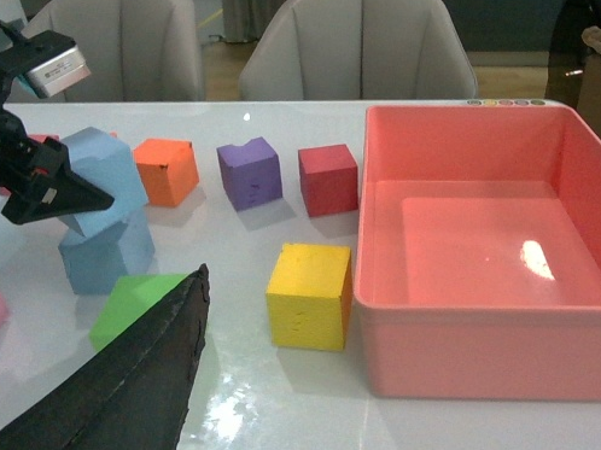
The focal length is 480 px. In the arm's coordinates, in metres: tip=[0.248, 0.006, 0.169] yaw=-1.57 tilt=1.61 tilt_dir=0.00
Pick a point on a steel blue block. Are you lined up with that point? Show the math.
Steel blue block: pixel (108, 250)
Spot straight below the gripper: below the picture
Error right in the picture ≈ -0.234 m
Error up in the picture ≈ 0.271 m
Picture right, in the arm's axes = (cos(yaw), sin(yaw)) = (cos(-1.57), sin(-1.57)) = (0.001, -1.000)
Picture up, in the arm's axes = (-sin(yaw), cos(yaw)) = (1.000, 0.001)
Move = error right · picture right + error up · picture up = -0.234 · (0.001, -1.000) + 0.271 · (1.000, 0.001) = (0.271, 0.234) m
Goal = tip + move = (0.248, 0.006) + (0.271, 0.234) = (0.519, 0.240) m
Distance to move = √(0.271² + 0.234²) = 0.358 m
Lined up (within 0.02 m)? 0.358 ≥ 0.02, so no
